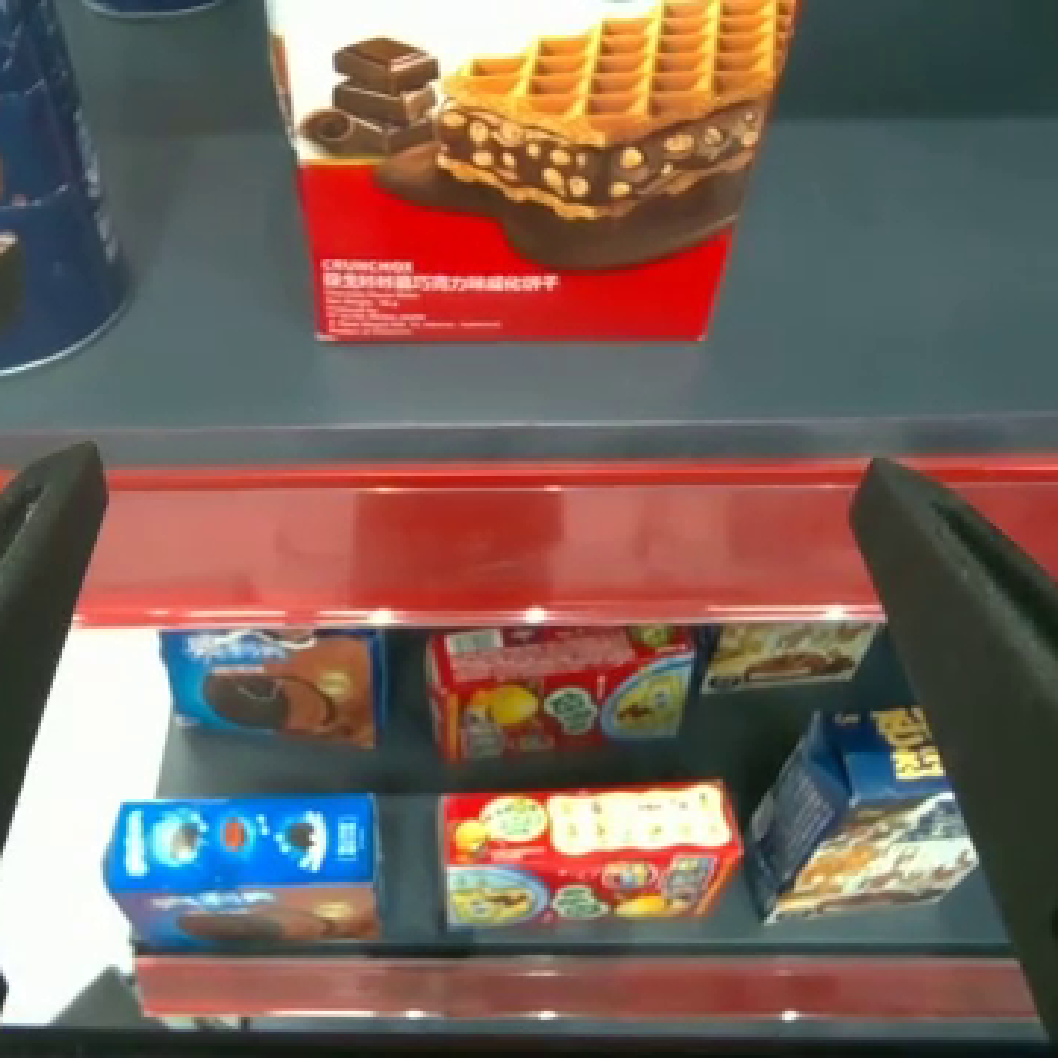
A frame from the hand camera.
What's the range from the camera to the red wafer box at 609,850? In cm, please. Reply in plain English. Approximately 49.4 cm.
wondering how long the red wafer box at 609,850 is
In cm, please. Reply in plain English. My estimate is 15.1 cm.
